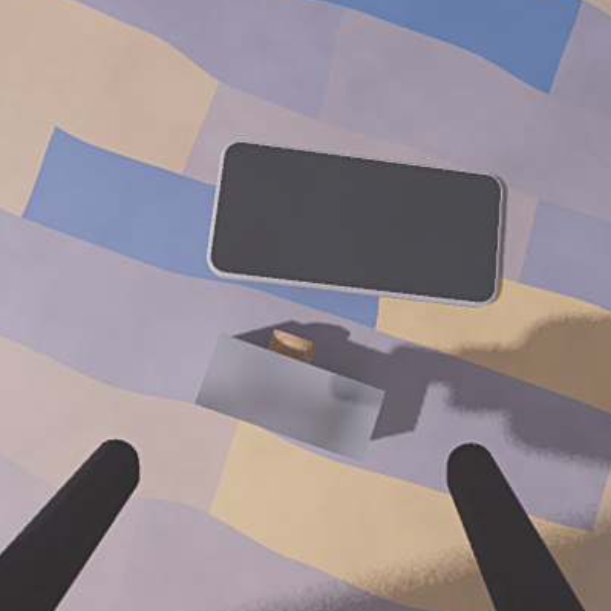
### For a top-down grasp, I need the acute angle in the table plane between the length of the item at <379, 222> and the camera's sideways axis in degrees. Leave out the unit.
6

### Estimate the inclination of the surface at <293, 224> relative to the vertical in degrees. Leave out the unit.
90

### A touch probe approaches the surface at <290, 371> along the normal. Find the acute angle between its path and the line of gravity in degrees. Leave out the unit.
0

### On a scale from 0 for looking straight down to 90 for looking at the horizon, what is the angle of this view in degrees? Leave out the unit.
6

